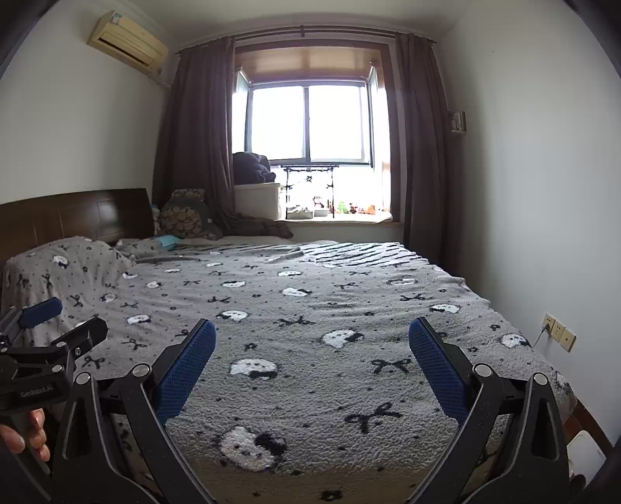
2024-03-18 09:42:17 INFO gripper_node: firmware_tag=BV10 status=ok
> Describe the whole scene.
A bed with a grey blanket patterned with white animal faces and dark bows fills most of a white-walled bedroom. Behind it is a bright window with dark curtains and items on the sill, and an air conditioner hangs high on the left wall. An open gripper with blue pads is in the foreground, with part of another gripper and some human fingers at the left edge.
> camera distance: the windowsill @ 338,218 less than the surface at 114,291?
no
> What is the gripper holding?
Nothing; its two fingers are open and empty.
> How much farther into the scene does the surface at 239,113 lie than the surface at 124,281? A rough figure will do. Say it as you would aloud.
one hundred thirty-five centimetres
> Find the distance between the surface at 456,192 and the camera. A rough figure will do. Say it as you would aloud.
one hundred sixty-six centimetres
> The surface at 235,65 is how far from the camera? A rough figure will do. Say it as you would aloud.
one hundred sixty-three centimetres
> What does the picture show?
It shows a bedroom with a large bed under a patterned grey blanket, seen from behind a two-fingered gripper.
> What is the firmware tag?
It's BV10.
